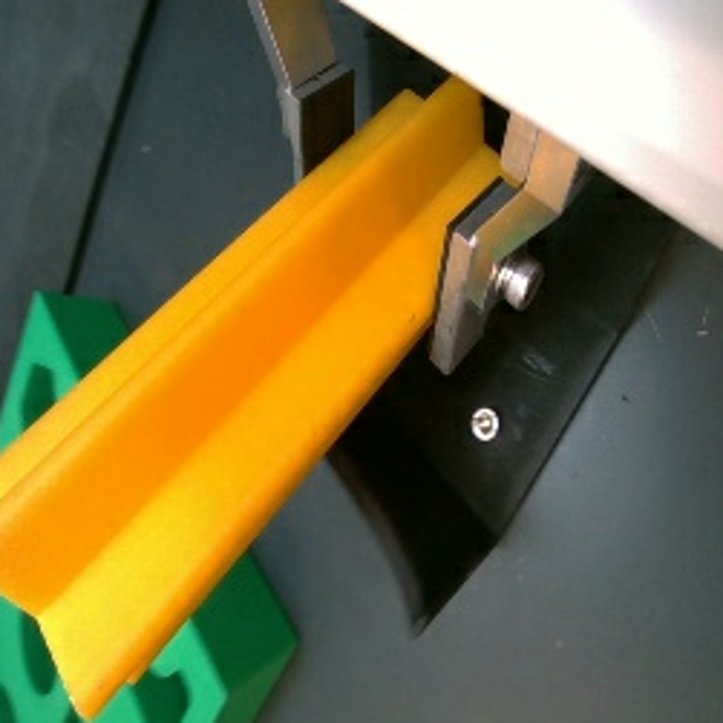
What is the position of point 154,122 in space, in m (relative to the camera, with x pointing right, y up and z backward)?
(-0.142, 0.123, -0.304)

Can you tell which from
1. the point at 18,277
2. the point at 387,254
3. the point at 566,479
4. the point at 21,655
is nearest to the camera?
the point at 387,254

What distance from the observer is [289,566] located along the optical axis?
0.23m

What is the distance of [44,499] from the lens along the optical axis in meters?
0.10

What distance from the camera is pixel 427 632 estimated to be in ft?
0.64

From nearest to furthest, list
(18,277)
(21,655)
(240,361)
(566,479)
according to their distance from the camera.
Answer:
1. (240,361)
2. (566,479)
3. (21,655)
4. (18,277)

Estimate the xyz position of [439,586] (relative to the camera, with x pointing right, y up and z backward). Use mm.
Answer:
(22, -48, -127)

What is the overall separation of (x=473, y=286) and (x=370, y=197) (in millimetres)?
37

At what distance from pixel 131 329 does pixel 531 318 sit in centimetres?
26.8

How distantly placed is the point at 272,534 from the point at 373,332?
14.5 centimetres

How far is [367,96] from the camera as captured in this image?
0.22 meters

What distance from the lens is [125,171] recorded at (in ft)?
1.05

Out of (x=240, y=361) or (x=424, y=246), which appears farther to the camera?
(x=424, y=246)

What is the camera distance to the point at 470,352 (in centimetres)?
18.0

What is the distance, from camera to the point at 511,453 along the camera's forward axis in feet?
0.56

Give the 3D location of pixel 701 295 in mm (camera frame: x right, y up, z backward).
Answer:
(111, 16, -148)

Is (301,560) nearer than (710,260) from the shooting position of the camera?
No

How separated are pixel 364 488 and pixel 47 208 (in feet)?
1.05

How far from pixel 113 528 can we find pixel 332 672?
148 mm

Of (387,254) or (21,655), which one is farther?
(21,655)

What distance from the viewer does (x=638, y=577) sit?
0.15 metres

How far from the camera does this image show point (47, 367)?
29.1cm

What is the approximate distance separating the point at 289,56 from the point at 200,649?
183mm
